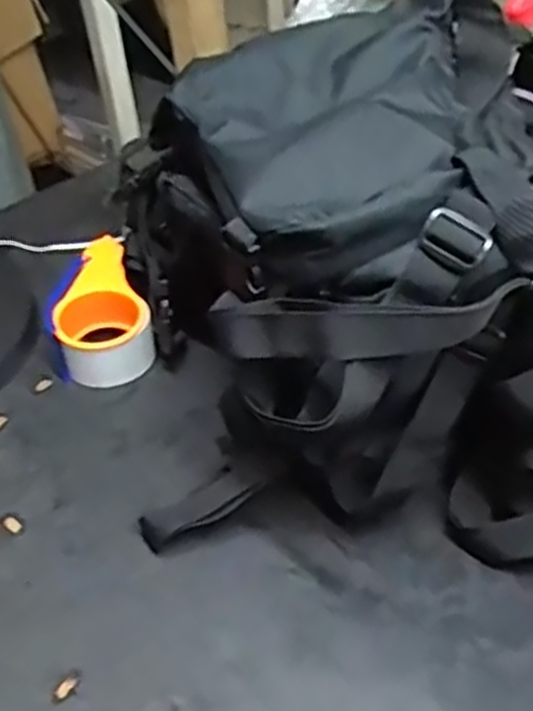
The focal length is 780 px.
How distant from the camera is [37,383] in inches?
27.48

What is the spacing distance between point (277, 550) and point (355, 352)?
0.186 metres

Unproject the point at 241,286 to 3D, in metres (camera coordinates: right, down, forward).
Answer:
(-0.014, -0.040, 0.456)

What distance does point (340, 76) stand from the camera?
0.547 metres

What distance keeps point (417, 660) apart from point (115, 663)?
187 millimetres

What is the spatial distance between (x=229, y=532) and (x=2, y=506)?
0.576ft

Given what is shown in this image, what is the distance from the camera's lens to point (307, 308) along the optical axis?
1.405 ft

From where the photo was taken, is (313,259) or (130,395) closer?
(313,259)

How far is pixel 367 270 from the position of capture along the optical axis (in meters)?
0.422

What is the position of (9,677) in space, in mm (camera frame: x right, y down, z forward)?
(-158, 198, 480)

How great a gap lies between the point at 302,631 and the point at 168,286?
312mm

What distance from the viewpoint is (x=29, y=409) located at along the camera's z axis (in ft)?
2.242

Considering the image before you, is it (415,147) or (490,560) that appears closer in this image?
(415,147)

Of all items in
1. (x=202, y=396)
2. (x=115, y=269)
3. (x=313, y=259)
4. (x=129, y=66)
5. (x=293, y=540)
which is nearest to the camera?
(x=313, y=259)

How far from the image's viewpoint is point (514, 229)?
39.6 centimetres

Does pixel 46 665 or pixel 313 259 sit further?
pixel 46 665

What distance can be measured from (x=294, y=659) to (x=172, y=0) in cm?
106.9

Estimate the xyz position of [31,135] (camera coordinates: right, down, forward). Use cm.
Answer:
(-39.9, -37.4, 135.9)

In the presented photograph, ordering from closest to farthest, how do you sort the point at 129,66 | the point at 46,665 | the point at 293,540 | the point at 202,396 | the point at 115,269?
the point at 46,665
the point at 293,540
the point at 202,396
the point at 115,269
the point at 129,66

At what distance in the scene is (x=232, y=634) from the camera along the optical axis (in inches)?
19.37

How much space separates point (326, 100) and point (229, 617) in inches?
13.89

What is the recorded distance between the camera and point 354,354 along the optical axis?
16.61 inches

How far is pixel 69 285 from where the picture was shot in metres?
0.712
